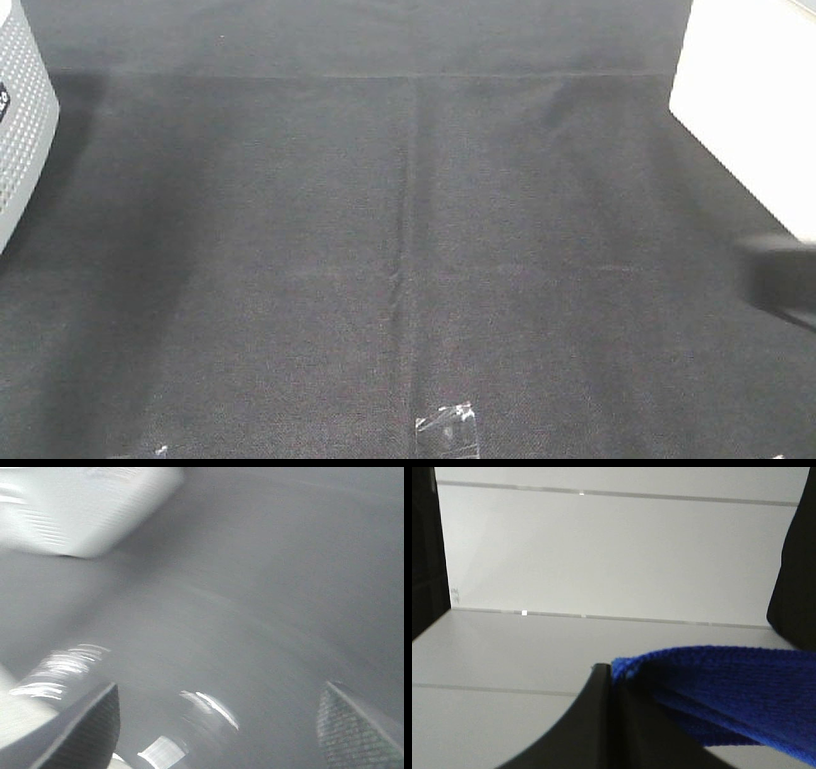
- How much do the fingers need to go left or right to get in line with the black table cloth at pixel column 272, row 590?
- Roughly 8.4cm to the right for the black table cloth at pixel column 272, row 590.
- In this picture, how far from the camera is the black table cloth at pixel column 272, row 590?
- 47.8cm, roughly.
